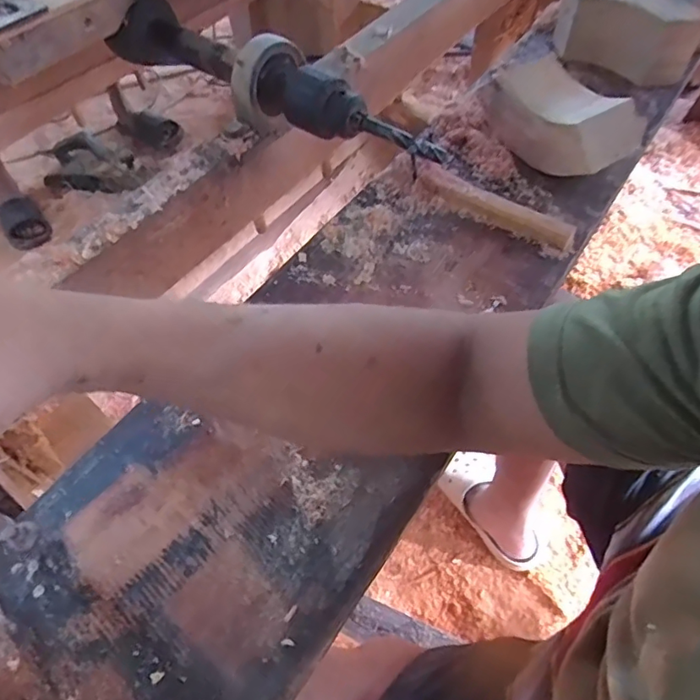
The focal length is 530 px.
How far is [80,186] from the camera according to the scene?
5.075 ft

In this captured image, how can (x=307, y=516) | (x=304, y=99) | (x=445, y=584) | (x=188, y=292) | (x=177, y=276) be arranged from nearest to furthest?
1. (x=307, y=516)
2. (x=304, y=99)
3. (x=177, y=276)
4. (x=445, y=584)
5. (x=188, y=292)

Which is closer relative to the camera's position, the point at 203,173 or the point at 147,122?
the point at 203,173

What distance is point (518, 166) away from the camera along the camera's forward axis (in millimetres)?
574

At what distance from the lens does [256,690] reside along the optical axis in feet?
1.06

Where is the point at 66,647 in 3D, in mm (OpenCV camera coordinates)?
(-182, 191, 340)

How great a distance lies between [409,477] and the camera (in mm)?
389

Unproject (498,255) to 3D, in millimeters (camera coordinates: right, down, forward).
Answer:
(144, -91, 513)

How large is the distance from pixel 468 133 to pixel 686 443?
0.45m

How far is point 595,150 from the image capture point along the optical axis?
0.50 m

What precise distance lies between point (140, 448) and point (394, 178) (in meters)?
0.36

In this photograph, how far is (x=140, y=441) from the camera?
417mm

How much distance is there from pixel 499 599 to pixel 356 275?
67.4cm

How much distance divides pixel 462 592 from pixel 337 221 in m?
0.70

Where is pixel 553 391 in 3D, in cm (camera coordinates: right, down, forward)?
(10.5, 2.1, 27.4)

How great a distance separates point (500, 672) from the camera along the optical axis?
0.53m

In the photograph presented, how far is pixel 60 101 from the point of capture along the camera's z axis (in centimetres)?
81.1

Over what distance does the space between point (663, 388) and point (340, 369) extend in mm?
161

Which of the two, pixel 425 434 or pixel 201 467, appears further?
pixel 201 467

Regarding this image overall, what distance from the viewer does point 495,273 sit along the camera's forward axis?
0.50 meters

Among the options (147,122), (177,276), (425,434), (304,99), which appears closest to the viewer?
(425,434)

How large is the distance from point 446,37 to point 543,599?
0.95 meters

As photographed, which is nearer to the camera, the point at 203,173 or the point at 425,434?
the point at 425,434
